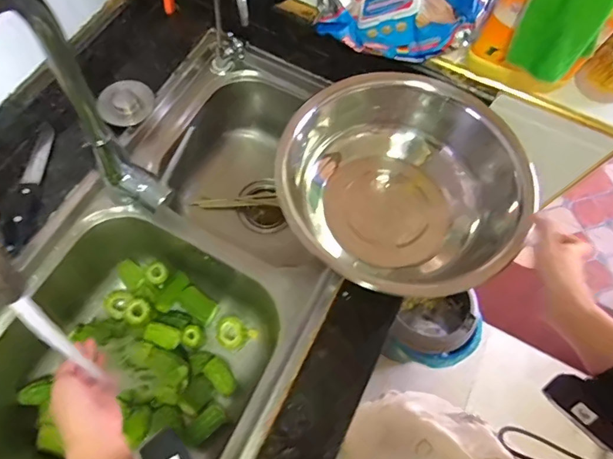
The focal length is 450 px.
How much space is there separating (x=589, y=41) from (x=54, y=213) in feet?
2.38

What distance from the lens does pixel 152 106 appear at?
0.69 metres

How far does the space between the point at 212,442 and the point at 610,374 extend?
520mm

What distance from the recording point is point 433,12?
2.207ft

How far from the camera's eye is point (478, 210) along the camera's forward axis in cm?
62.5

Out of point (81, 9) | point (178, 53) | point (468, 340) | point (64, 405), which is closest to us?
point (64, 405)

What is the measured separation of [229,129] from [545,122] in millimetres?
534

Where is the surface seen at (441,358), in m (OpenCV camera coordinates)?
(0.325, 0.313, 1.141)

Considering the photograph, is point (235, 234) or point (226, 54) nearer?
point (226, 54)

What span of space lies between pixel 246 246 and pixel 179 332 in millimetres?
199

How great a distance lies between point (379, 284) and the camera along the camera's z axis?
0.51 meters

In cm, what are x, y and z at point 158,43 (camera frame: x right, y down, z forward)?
(-25.5, -32.0, 74.4)

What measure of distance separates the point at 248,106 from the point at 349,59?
7.76 inches

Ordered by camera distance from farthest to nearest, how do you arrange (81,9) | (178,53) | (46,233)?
(178,53) → (81,9) → (46,233)

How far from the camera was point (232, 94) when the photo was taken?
2.593 feet

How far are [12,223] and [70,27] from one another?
1.068 feet

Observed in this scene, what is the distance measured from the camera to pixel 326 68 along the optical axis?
78.4cm

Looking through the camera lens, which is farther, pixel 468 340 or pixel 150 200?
pixel 468 340

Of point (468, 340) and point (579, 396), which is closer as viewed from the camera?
point (579, 396)

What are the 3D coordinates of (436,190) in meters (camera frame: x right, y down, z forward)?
(0.194, -0.059, 0.694)

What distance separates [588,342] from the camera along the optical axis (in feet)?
1.50

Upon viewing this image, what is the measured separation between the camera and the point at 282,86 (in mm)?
770

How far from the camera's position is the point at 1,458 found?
0.57m
